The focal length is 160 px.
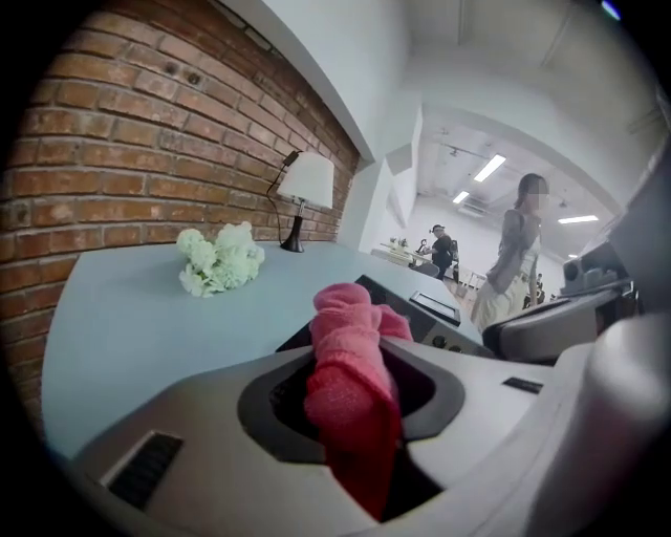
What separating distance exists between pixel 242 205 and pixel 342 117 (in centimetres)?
61.7

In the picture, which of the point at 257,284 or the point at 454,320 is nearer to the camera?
the point at 257,284

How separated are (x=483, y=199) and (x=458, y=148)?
98.26 inches

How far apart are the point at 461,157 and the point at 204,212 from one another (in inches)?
157.93

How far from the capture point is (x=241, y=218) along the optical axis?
47.9cm

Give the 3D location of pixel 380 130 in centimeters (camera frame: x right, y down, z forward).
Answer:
(24.9, -90.5, 87.5)

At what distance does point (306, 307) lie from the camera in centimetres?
26.1

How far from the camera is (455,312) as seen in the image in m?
0.398

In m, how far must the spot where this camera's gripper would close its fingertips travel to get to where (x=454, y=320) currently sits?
0.375

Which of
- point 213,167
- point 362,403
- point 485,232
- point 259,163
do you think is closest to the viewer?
point 362,403

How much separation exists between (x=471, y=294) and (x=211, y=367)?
5.423 m

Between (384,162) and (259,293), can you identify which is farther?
(384,162)

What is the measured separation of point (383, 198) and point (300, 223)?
919 millimetres

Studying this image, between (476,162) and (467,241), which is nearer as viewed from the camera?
(476,162)

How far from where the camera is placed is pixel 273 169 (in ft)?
1.684

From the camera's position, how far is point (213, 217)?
1.271ft

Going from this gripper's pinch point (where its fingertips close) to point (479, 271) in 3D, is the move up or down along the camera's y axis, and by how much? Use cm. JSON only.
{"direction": "down", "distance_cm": 19.0}

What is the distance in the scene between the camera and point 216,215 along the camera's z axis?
0.395 metres

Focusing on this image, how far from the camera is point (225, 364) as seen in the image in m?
0.118

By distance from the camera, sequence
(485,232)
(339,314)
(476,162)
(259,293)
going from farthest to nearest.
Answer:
(485,232), (476,162), (259,293), (339,314)

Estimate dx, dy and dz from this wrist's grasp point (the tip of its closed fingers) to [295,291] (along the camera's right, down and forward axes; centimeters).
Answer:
(-10.4, 0.2, 19.4)

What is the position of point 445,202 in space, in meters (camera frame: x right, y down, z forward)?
(3.117, -1.854, 4.194)

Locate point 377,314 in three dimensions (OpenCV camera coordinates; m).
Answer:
(0.023, 0.033, 0.100)

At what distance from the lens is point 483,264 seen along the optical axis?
390.9cm

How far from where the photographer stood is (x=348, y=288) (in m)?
0.110

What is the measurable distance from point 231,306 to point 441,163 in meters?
4.388

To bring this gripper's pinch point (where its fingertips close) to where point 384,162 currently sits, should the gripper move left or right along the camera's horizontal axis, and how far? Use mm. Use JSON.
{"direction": "right", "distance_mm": 285}
